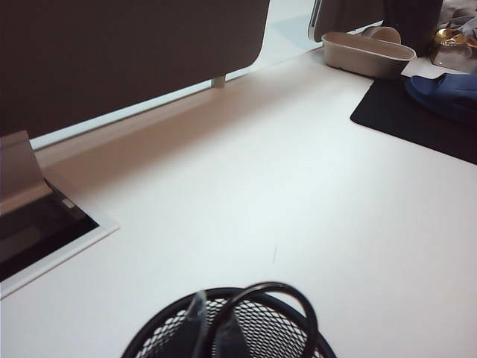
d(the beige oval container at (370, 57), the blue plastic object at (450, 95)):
16.9 centimetres
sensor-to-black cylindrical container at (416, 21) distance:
81.3 centimetres
